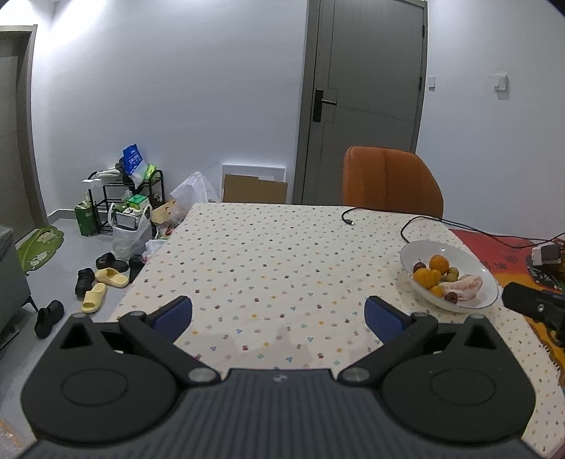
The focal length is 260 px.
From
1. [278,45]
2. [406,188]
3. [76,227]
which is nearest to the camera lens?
[406,188]

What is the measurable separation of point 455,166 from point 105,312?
2175 millimetres

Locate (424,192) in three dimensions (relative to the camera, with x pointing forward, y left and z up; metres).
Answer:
(0.861, -0.535, 0.162)

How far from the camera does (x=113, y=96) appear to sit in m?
1.527

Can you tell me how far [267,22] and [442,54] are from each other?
1.200 meters

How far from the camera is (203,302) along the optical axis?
0.353 metres

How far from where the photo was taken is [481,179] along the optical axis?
102.4 cm

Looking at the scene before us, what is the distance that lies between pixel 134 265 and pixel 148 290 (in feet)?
4.583

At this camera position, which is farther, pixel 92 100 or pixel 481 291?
pixel 92 100

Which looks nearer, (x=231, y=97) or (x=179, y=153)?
(x=231, y=97)

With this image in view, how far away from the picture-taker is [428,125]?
151.1cm

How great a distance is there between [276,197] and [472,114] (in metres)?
1.405

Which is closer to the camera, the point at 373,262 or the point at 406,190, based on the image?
the point at 373,262

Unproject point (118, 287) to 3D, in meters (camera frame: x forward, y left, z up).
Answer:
(1.374, 0.992, -0.317)

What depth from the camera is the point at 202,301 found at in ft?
1.158

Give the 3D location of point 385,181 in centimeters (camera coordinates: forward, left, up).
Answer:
(85.3, -36.7, 19.1)

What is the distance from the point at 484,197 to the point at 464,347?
1371mm

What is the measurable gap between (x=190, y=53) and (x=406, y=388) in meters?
2.011

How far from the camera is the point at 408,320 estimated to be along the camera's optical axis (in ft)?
0.312

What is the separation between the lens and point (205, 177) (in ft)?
5.750

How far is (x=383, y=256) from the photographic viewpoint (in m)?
0.489

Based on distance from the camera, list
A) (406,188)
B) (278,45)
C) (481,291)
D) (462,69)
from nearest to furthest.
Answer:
(481,291)
(406,188)
(462,69)
(278,45)

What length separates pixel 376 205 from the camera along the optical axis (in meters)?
0.832
